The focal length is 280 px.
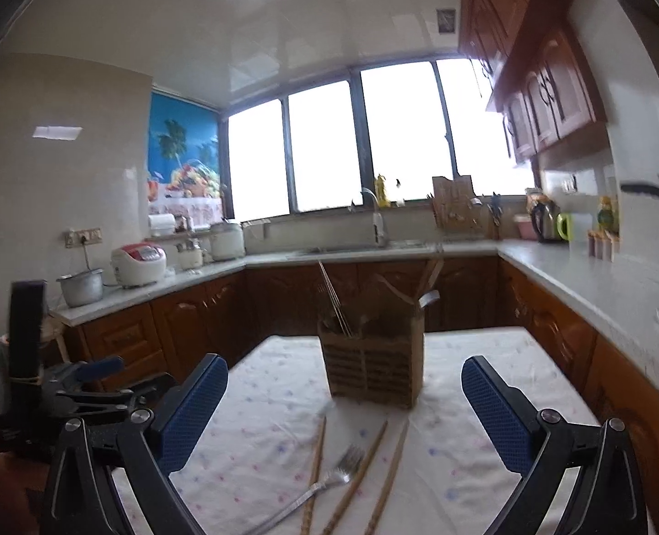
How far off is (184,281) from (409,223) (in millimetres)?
1410

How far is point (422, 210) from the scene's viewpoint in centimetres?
177.1

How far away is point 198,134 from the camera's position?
209.8 cm

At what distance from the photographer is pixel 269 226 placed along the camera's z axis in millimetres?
2217

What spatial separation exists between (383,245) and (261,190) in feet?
4.103

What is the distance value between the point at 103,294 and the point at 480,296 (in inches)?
73.48

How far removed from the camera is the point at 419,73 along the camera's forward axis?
1.735m

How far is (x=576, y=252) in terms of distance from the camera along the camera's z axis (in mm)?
800

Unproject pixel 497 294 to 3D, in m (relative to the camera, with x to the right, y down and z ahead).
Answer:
(0.813, 0.129, 1.195)

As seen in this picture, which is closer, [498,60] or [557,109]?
[557,109]

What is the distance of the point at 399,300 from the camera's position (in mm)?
409

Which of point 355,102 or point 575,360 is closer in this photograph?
point 575,360

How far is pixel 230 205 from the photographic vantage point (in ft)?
8.148

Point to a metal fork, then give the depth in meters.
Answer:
(300, 500), 0.223 meters

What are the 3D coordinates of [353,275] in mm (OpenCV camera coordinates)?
(121, 39, 1443)

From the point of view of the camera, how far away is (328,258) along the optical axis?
1.478 meters

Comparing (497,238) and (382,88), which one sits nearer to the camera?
(497,238)

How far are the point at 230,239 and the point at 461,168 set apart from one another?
174.9 centimetres
